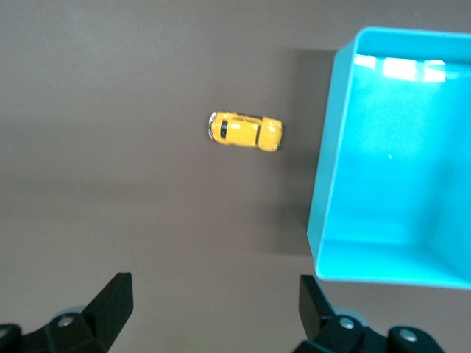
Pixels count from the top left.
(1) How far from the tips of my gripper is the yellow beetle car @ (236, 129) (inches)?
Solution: Measured from the fingertips, the yellow beetle car @ (236, 129) is 10.8 inches away.
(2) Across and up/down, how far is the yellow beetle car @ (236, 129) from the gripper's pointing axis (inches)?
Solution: To line the gripper up with the yellow beetle car @ (236, 129) in its own frame, it should move 0.5 inches to the right and 3.9 inches up.
